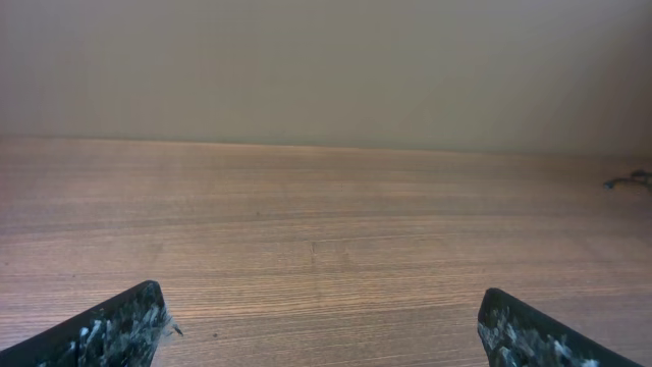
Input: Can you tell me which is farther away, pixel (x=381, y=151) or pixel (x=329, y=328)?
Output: Pixel (x=381, y=151).
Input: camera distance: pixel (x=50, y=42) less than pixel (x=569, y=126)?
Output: Yes.
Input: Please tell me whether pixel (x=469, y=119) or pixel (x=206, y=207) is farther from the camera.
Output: Pixel (x=469, y=119).
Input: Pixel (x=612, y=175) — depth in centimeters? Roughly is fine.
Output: 68cm.
